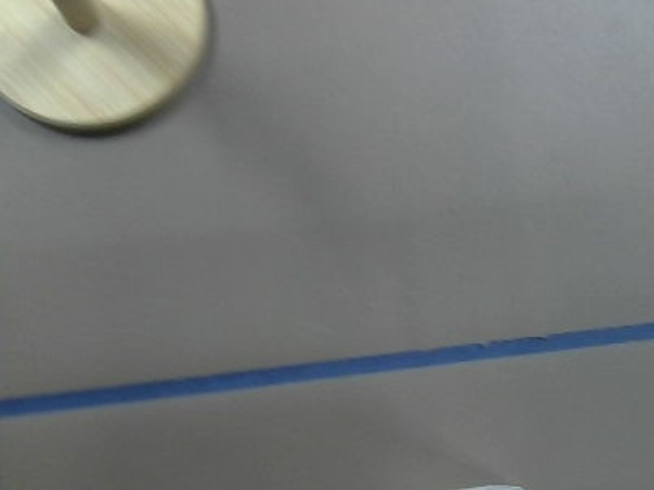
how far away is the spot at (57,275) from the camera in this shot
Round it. 41cm
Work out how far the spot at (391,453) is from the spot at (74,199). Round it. 22cm
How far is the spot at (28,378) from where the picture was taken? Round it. 40cm
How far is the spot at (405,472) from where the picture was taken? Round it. 40cm
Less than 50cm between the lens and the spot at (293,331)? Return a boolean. True
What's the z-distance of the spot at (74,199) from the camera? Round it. 42cm
